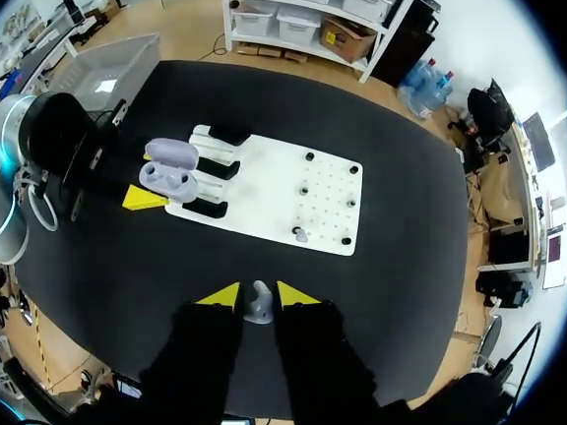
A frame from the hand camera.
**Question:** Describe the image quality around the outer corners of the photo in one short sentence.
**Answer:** The corners are darkened and curved by the wide-angle lens.

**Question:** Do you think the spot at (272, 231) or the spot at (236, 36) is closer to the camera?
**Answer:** The spot at (272, 231).

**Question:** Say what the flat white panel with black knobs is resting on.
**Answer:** the black tabletop

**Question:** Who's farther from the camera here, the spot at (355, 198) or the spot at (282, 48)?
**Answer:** The spot at (282, 48).

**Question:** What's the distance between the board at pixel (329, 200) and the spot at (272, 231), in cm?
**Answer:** ~10.1 cm.

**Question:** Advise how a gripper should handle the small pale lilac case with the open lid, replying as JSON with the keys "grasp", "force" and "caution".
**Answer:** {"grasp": "hold the lower body by its sides", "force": "gentle", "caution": "avoid pulling or twisting the hinged lid"}

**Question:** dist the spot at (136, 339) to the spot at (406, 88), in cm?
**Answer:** ~217.3 cm.

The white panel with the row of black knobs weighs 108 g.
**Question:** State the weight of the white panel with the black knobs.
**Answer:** 108 g

